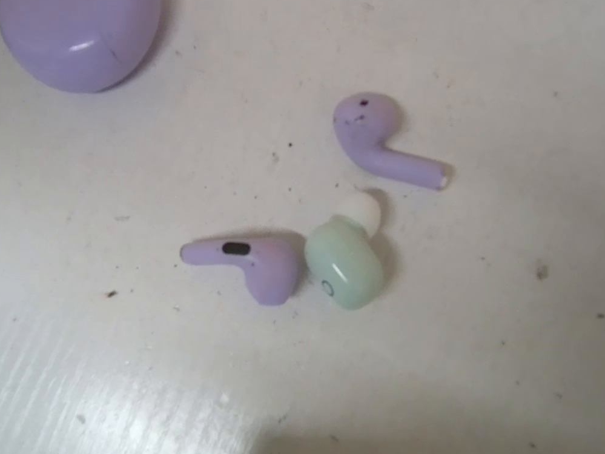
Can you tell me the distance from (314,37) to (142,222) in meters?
0.07

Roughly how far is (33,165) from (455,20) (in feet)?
0.43

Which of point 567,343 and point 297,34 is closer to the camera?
point 567,343

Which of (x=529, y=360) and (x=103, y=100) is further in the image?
(x=103, y=100)

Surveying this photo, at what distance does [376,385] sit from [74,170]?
10.6 cm

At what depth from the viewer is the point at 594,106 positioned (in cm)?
11.2

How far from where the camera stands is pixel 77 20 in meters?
0.11

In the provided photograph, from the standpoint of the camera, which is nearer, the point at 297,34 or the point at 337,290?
the point at 337,290

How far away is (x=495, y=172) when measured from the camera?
0.11 m

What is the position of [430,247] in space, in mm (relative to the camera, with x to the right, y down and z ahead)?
(32, 5, 108)

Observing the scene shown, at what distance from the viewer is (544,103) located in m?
0.11

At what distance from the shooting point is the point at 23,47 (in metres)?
0.11

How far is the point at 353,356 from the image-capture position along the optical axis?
105 millimetres

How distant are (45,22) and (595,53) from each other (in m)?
0.14

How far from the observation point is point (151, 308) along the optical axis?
4.37 inches

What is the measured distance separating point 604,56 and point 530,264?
54 millimetres

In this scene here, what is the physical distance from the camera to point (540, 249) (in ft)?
0.35

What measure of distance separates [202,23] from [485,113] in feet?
0.28

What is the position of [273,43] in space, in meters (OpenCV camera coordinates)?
(-0.009, -0.049, 0.124)

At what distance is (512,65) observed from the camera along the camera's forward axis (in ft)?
0.38

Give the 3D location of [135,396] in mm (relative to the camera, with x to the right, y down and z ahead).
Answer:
(-47, 45, 107)
